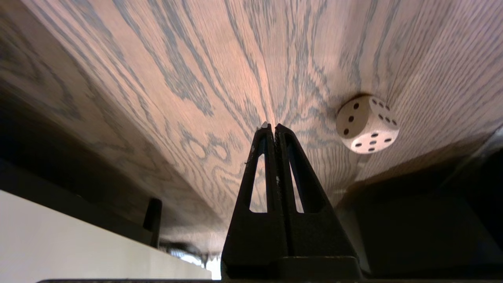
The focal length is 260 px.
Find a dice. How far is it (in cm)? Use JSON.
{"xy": [368, 124], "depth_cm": 25.9}
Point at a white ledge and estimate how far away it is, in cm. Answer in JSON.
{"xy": [78, 240], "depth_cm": 25.4}
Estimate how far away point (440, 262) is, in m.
0.357
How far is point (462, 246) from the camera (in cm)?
35.6
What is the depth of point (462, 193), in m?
0.404
